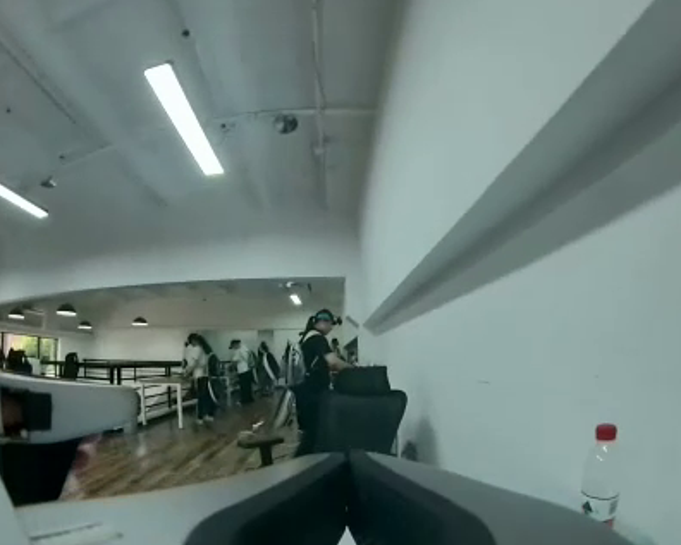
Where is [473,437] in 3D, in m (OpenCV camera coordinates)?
(0.517, 0.613, 0.789)

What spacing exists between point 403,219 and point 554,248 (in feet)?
2.813

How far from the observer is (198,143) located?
204.3cm

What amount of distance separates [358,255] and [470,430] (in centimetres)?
276.4

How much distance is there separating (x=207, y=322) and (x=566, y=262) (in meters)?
4.934

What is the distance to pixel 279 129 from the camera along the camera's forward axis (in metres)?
2.038

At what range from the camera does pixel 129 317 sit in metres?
4.286

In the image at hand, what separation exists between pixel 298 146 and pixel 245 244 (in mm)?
1469

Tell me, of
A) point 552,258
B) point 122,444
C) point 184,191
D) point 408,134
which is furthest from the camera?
point 184,191

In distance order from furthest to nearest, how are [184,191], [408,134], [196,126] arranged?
[184,191] > [196,126] > [408,134]

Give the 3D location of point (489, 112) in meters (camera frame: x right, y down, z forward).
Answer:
(0.358, -0.415, 0.570)

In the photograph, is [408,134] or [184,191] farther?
[184,191]

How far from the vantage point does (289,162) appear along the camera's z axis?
2.915 m

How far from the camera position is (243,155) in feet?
9.086

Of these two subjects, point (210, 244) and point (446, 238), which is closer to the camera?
point (446, 238)

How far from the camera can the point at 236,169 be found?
298.5cm

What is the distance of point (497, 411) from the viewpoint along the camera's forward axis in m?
0.688

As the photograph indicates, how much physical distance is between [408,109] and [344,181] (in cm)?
187.7

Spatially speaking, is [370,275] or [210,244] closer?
[370,275]

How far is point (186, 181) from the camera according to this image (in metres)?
3.122

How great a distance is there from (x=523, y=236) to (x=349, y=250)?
283.5 cm

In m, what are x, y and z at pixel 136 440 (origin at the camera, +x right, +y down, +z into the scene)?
(-2.616, 1.948, 2.335)

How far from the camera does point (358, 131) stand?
7.749ft
